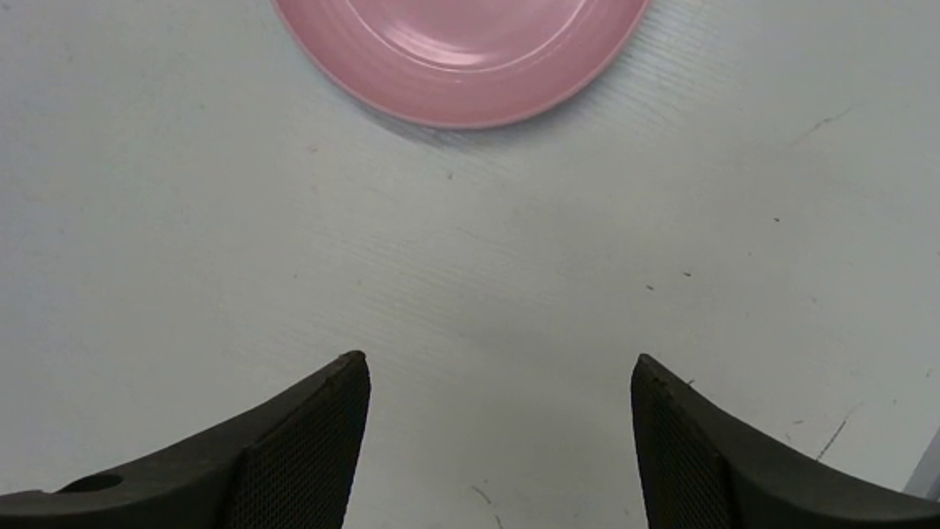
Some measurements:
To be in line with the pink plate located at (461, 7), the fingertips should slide 2.9 cm left.
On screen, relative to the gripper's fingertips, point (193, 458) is lower.
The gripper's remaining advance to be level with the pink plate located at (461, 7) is 24.8 cm.
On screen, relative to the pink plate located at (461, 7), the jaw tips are lower.
